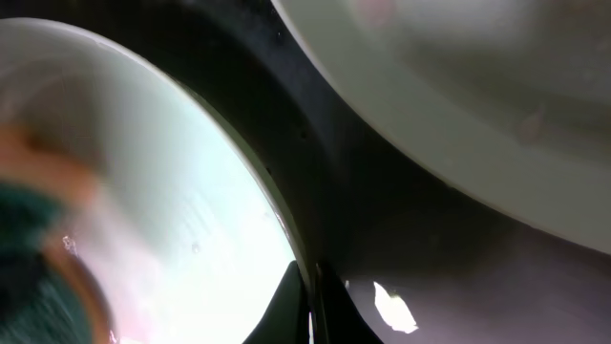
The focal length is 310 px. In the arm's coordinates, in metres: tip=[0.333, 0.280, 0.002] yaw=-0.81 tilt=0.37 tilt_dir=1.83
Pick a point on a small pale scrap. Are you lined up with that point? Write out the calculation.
Small pale scrap: pixel (390, 306)
Spot straight below the gripper: (311, 269)
Error right in the picture ≈ 0.026 m
Error up in the picture ≈ -0.008 m
Picture right, in the arm's axes = (cos(yaw), sin(yaw)) = (cos(-0.81), sin(-0.81)) = (0.689, -0.724)
Picture up, in the arm's axes = (-sin(yaw), cos(yaw)) = (0.724, 0.689)
Move = error right × picture right + error up × picture up = 0.026 × (0.689, -0.724) + (-0.008) × (0.724, 0.689) = (0.012, -0.024) m
Goal = tip + move = (0.333, 0.280) + (0.012, -0.024) = (0.345, 0.256) m
Length of the move = √(0.012² + (-0.024)²) = 0.027 m
Lined up (within 0.02 m)? 0.027 ≥ 0.02, so no
